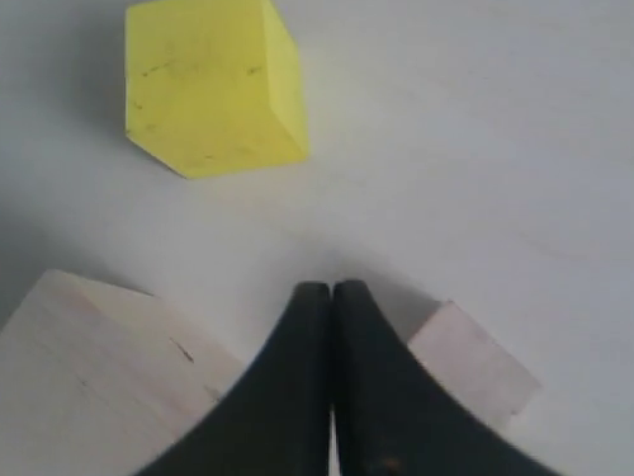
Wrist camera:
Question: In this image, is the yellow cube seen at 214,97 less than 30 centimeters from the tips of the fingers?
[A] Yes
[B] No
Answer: [A] Yes

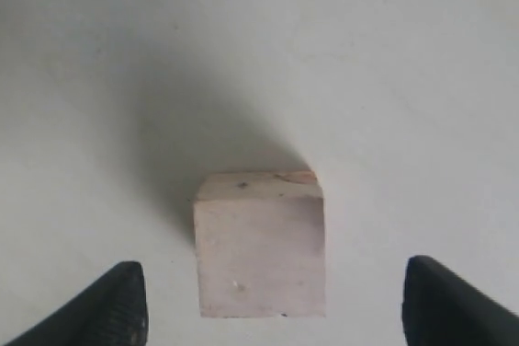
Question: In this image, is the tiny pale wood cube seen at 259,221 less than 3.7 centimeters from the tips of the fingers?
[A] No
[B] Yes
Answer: [B] Yes

